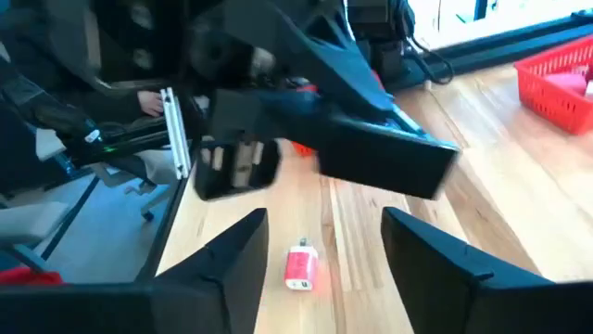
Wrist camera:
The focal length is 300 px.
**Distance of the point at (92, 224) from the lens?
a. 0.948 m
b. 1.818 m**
b

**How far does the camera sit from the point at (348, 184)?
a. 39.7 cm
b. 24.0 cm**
a

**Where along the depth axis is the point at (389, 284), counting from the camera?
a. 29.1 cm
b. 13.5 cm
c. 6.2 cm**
a

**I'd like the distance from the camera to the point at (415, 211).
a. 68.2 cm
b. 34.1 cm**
b

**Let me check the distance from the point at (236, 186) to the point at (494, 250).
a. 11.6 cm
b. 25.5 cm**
b

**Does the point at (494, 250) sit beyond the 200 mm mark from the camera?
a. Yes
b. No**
a

